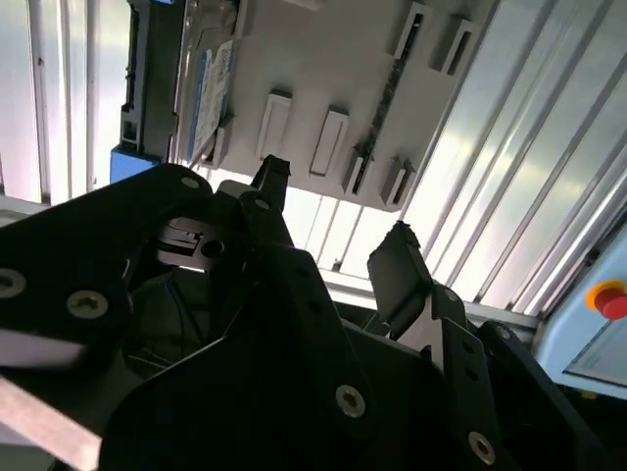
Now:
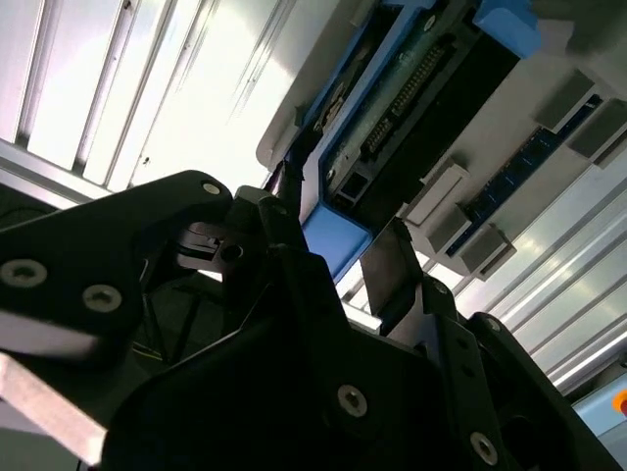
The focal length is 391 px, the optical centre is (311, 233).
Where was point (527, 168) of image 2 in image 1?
[390, 97]
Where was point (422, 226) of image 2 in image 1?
[327, 175]
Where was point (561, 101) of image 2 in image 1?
[400, 29]
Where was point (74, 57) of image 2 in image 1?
[14, 113]
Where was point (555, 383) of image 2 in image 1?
[534, 299]
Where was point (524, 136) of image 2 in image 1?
[387, 70]
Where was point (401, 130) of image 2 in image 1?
[137, 83]
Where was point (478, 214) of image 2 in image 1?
[368, 149]
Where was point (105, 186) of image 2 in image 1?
hidden
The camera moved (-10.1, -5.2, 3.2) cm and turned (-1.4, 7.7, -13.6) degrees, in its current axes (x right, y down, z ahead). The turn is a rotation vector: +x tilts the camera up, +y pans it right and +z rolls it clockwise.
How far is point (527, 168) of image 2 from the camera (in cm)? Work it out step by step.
Match in image 1: (390, 97)
Lens distortion: small
Without the rotation = (390, 97) rotated by (1.4, -7.7, 13.6) degrees = (368, 106)
Parallax in x = 368 - 527 = -159 px
Pixels from centre = 368 - 311 = 57 px
Depth = (focal length · move right - pixels from centre · move ahead) / parallax = (391 · (-10.1) - 57 · 3.2) / (-159) = (-3949.1 - 182.4) / (-159) = -4131.5 / (-159) = 26.0 cm
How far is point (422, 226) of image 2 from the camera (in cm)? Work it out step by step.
Match in image 1: (327, 175)
Lens distortion: small
Without the rotation = (327, 175) rotated by (1.4, -7.7, 13.6) degrees = (289, 164)
Parallax in x = 289 - 422 = -133 px
Pixels from centre = 289 - 311 = -22 px
Depth = (focal length · move right - pixels from centre · move ahead) / parallax = (391 · (-10.1) - (-22) · 3.2) / (-133) = (-3949.1 - (-70.4)) / (-133) = -3878.7 / (-133) = 29.2 cm
